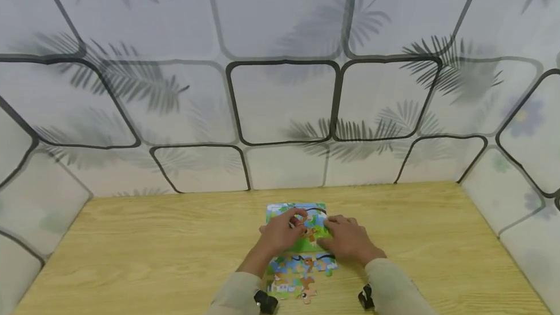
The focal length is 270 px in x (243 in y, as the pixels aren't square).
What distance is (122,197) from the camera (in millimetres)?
731

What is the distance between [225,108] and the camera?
53.3 cm

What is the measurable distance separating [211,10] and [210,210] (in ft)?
1.537

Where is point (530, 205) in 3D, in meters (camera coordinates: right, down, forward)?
(0.504, 0.107, 0.495)

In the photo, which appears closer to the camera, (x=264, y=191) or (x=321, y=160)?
(x=321, y=160)

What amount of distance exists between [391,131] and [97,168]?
0.652 meters

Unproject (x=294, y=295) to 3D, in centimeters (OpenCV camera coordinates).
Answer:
(2.7, 29.5, 50.9)

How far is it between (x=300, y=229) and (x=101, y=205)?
504 millimetres

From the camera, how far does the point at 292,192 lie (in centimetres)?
72.6

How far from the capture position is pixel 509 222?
544 mm

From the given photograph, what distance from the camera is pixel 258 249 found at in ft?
1.560

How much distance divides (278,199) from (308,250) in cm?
17.0

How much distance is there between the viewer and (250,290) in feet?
1.404

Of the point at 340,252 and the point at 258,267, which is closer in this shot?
the point at 258,267

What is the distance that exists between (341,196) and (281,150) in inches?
8.69

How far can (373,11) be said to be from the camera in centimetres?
41.4

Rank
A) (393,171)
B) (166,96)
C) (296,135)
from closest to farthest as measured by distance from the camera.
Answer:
(166,96)
(296,135)
(393,171)

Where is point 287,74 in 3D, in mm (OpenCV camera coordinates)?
(13, -158, 488)

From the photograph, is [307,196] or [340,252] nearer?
[340,252]

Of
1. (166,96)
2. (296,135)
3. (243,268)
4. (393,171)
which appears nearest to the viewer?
(243,268)

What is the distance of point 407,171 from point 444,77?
289mm

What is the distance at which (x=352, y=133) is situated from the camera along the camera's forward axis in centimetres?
58.4

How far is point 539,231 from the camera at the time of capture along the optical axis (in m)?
0.469
